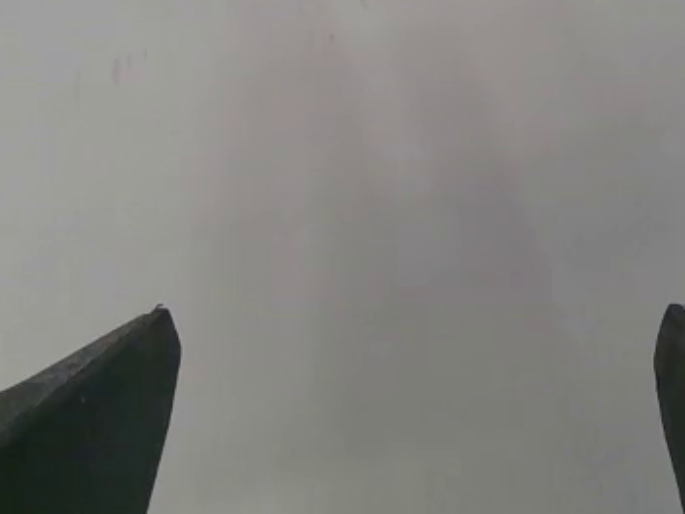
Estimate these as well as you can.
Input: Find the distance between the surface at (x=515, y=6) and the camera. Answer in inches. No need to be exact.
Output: 12 inches
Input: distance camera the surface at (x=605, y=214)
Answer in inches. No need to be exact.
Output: 10 inches
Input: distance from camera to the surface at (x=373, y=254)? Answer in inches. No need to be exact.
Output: 10 inches
